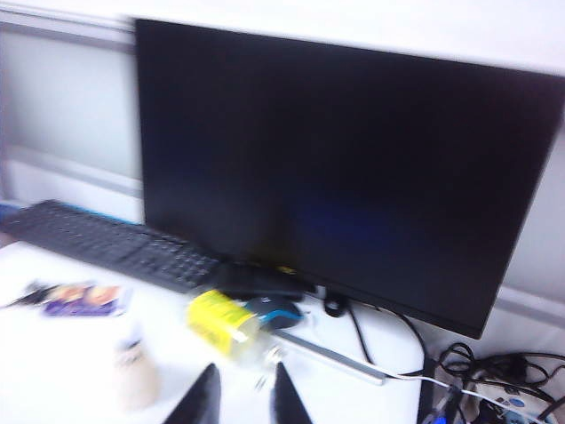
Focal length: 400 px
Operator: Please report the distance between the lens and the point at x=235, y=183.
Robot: Roughly 60 cm.
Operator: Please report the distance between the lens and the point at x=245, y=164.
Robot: Roughly 58 cm.
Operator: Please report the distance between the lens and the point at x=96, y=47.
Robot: Roughly 73 cm.
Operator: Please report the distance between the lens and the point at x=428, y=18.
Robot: Roughly 51 cm.
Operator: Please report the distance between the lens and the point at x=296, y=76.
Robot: Roughly 51 cm.
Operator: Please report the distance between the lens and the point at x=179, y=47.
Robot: Roughly 56 cm.
